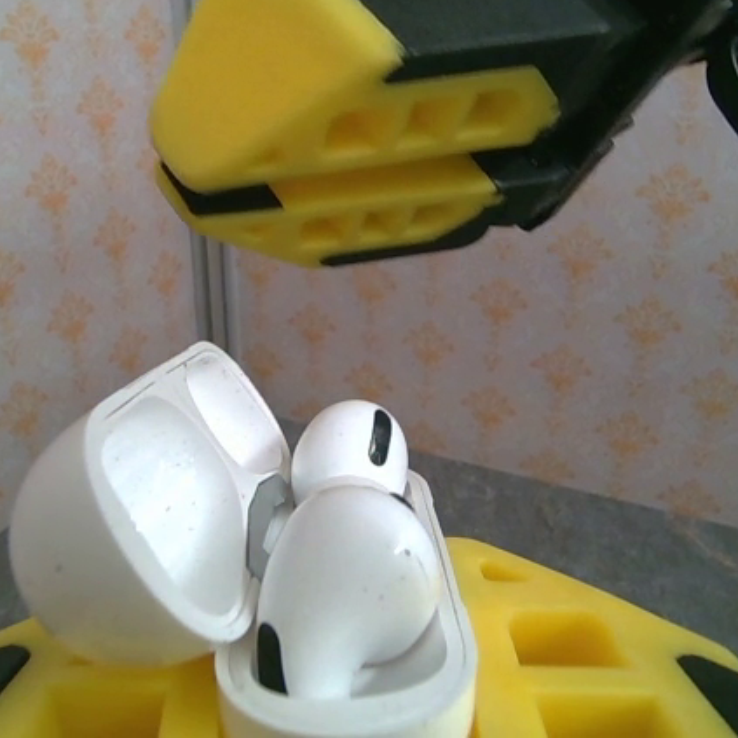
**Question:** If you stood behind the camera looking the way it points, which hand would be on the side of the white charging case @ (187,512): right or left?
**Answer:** Left

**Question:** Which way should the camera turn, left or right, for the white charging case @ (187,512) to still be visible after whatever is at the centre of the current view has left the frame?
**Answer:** Left

